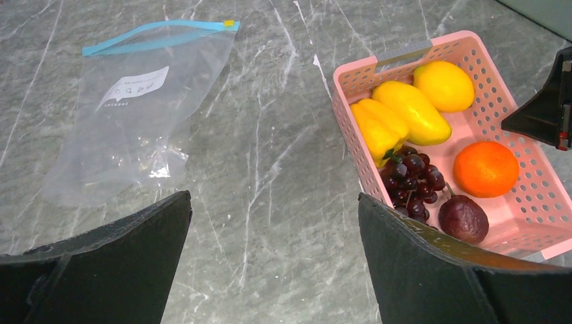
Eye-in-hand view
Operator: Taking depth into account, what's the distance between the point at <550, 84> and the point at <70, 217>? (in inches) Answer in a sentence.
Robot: The actual distance between the point at <550, 84> and the point at <70, 217> is close to 23.5 inches.
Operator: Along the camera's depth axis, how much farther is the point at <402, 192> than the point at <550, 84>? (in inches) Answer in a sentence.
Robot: Along the optical axis, the point at <402, 192> is offset behind the point at <550, 84> by 3.3 inches.
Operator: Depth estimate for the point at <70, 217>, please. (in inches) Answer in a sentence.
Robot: The z-distance from the camera to the point at <70, 217> is 15.4 inches.
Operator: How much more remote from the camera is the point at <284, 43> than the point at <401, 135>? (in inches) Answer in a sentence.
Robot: Along the optical axis, the point at <284, 43> is offset behind the point at <401, 135> by 4.3 inches.
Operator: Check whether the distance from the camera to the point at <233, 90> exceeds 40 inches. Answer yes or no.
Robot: No
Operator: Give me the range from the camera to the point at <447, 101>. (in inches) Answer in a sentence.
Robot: Seen from the camera, the point at <447, 101> lies at a depth of 15.8 inches.
